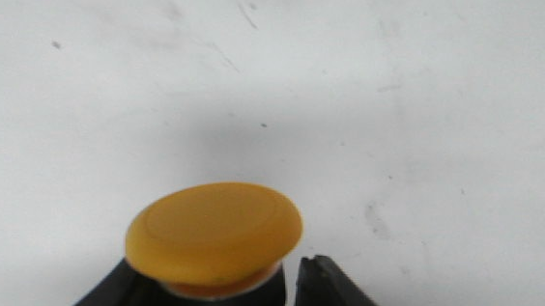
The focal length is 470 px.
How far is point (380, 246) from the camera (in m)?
0.194
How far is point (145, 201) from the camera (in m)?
0.194
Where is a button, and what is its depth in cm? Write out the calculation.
Position in the image: (211, 234)
Opposite edges: (127, 234), (301, 234)
Span in the image = 301 − 127 = 174 px
Physical span ≈ 3.9 cm
Distance = focal length × physical span ÷ span in the image = 470 × 3.9 ÷ 174 = 10.5 cm
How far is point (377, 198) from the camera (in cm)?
19.4
